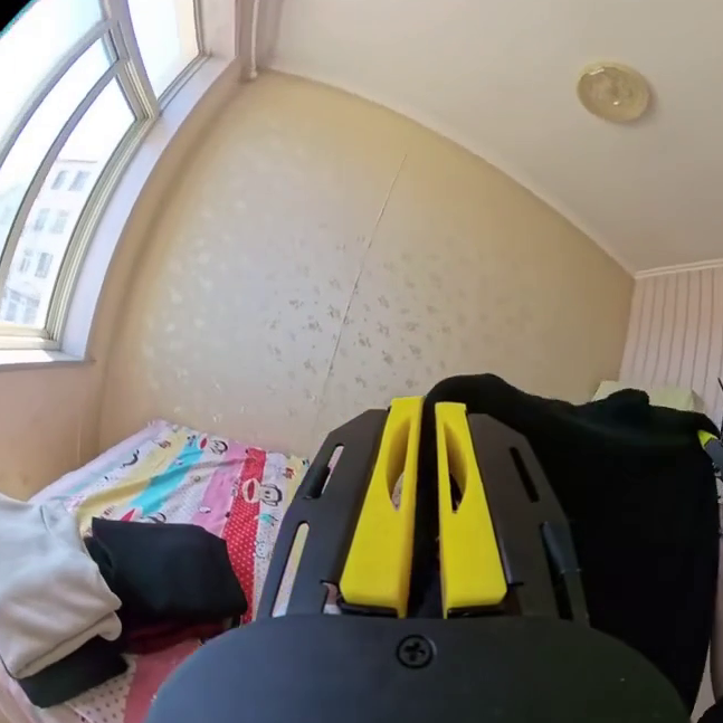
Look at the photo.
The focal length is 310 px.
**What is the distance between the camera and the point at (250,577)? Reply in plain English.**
0.80 m, roughly.

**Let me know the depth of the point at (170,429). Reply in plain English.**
Looks like 1.75 m.

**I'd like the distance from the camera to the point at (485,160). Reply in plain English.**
I'd estimate 2.19 m.

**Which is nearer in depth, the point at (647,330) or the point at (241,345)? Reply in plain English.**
That's the point at (241,345).

